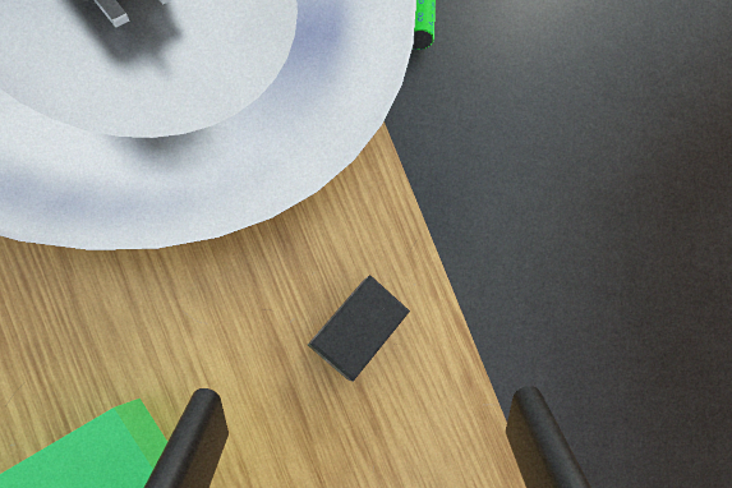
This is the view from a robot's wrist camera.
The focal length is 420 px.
Q1. The point at x=385, y=451: lateral and vertical shift needed to align the TCP?
A1. 8 millimeters to the right, 65 millimeters down.

Q2. Along the approach axis, how far is the point at x=385, y=451 ahead of the jaws?
A2. ~41 millimeters.

Q3. With depth held fixed, what translation aligns the gripper with the point at x=254, y=472?
A3. 48 millimeters to the left, 61 millimeters down.

Q4. Teleop check — nudging the hand 27 millimeters forward, would it still be short of the block at x=359, y=328?
A4. Yes.

Q5. how much do we translate the arm in the plane at right angles to the fingers to target the point at x=63, y=15
A5. 127 millimeters to the left, 107 millimeters up.

Q6. The point at x=254, y=472: still ahead of the fingertips after they advance 39 millimeters in the direction they face?
A6. No.

Q7. How far do I shift left or right to line up with the block at x=359, y=328?
A7. 3 millimeters to the left.

Q8. find the forward offset of the point at x=63, y=15 from the fingertips along the gripper's pointing direction
A8. ~123 millimeters.

